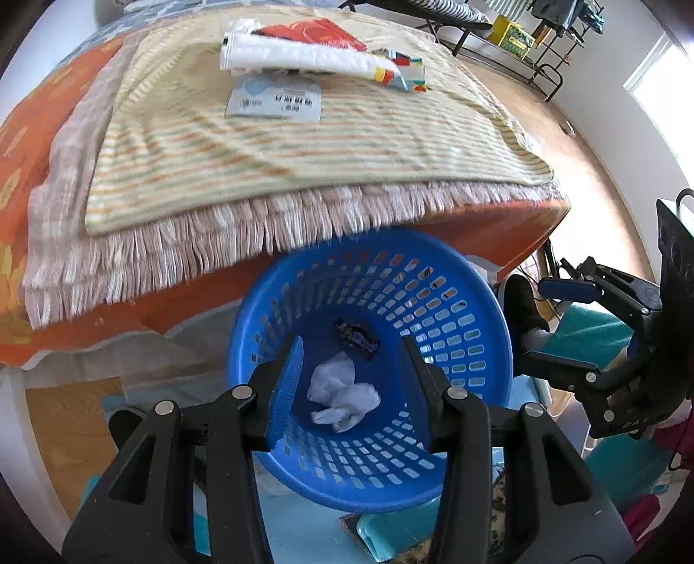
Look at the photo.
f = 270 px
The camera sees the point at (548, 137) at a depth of 1.208 m.
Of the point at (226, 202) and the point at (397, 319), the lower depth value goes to the point at (226, 202).
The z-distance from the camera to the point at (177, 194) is 0.137 m.
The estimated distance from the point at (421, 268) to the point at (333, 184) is 0.147 m.
